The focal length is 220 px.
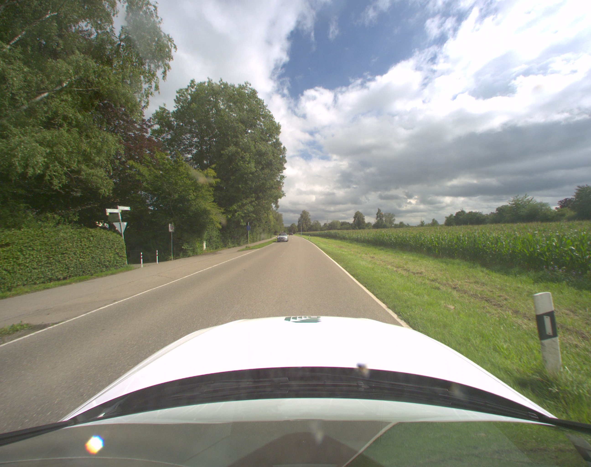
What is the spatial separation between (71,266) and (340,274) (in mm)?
11847

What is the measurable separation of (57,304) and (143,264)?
11896mm

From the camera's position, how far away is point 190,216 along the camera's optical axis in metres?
18.5

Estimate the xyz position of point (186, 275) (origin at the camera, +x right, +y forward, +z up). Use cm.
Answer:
(-450, 876, -169)

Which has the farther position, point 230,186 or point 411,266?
point 230,186

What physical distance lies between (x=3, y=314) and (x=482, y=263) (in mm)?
17031

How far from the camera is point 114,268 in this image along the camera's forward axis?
12172 mm

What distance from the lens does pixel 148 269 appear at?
1251 centimetres

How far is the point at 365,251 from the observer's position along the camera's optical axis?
1972 cm

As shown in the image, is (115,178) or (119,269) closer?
(119,269)

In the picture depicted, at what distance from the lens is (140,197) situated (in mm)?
17693

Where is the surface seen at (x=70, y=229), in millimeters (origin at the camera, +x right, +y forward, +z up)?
(-10630, 10265, 113)

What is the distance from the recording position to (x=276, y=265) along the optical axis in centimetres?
1061

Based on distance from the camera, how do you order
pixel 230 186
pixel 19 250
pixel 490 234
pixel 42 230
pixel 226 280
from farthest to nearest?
pixel 230 186 > pixel 490 234 > pixel 42 230 > pixel 19 250 > pixel 226 280

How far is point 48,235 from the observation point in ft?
30.1

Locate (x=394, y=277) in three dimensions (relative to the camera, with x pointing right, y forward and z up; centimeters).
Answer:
(332, 771, -156)

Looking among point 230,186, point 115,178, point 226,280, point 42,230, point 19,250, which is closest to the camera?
point 226,280

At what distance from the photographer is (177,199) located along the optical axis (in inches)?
716

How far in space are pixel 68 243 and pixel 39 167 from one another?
3281 millimetres

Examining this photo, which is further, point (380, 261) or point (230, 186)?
point (230, 186)

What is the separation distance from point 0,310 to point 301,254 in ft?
42.2

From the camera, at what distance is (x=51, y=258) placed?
917 centimetres

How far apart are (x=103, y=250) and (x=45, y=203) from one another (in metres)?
18.3
